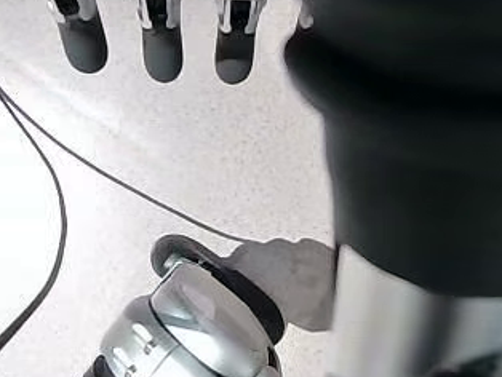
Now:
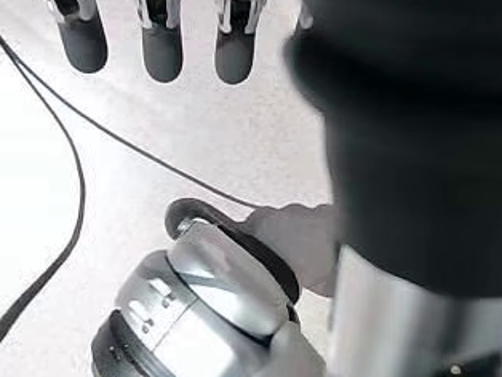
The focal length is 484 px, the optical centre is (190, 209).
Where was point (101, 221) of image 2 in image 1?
[84, 259]
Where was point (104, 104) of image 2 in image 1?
[92, 141]
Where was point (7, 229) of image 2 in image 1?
out of view
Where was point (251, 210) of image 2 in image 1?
[237, 244]
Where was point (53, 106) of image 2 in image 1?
[40, 143]
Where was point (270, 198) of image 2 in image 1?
[256, 233]
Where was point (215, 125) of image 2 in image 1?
[200, 163]
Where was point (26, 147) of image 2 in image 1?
[14, 185]
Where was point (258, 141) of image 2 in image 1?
[242, 179]
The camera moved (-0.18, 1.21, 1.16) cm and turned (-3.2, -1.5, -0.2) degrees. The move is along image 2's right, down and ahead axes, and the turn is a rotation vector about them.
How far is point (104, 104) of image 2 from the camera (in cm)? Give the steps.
Match in image 1: (92, 141)
Lens distortion: small
With the camera's turn undone = (92, 141) rotated by (3.2, 1.5, 0.2) degrees = (105, 113)
Shift in y = 113 - 104 = 9 px, too small to triangulate
Estimated depth ≈ 61.3 cm
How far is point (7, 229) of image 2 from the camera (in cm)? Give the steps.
Match in image 1: out of view, so can't triangulate
Estimated depth ≈ 62.1 cm
